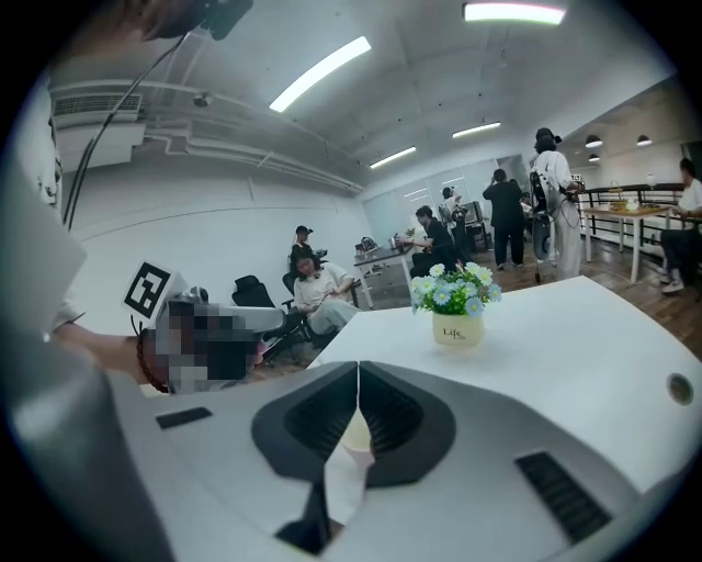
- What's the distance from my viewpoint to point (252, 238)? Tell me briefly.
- Point (252, 238) is at a depth of 2.20 metres.
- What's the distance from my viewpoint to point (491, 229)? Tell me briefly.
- Point (491, 229) is at a depth of 3.35 metres.
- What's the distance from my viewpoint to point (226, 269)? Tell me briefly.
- Point (226, 269) is at a depth of 1.83 metres.
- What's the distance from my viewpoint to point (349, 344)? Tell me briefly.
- Point (349, 344) is at a depth of 0.50 metres.
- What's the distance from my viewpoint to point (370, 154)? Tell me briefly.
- Point (370, 154) is at a depth of 4.09 metres.
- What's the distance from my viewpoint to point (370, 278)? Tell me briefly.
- Point (370, 278) is at a depth of 3.86 metres.
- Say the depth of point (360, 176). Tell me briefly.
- The distance from the camera to point (360, 176) is 4.84 metres.
